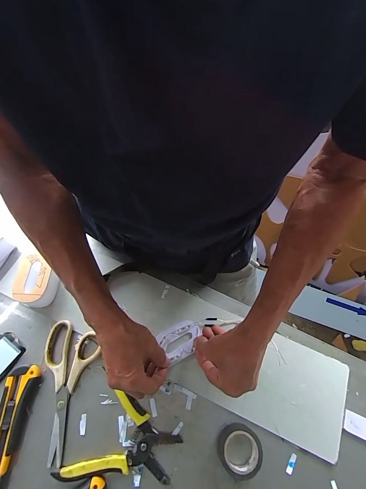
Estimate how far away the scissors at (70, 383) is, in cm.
37.3
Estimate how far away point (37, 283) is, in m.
0.396
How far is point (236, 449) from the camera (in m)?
0.336
